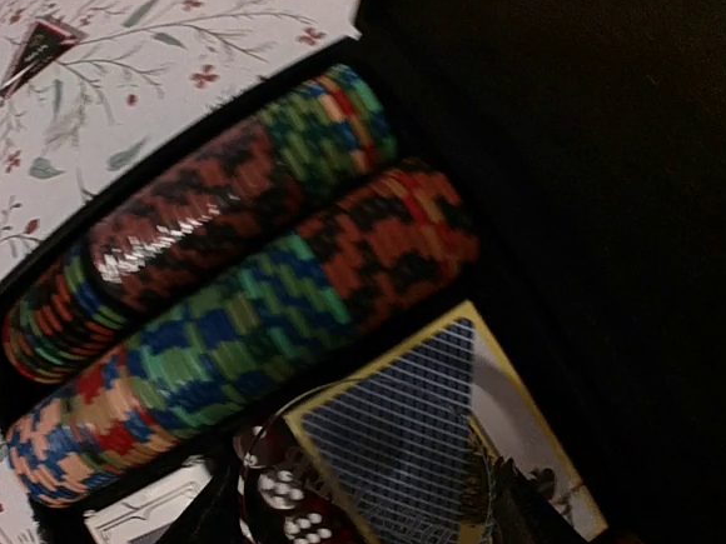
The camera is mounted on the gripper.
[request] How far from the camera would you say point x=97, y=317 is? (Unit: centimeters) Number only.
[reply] 12
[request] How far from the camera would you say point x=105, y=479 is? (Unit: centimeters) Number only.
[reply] 12
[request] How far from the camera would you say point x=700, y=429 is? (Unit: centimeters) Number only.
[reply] 9
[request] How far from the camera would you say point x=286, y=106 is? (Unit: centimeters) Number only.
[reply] 12
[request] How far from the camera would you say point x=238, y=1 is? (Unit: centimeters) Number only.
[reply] 19
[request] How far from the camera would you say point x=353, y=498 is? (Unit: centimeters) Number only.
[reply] 11
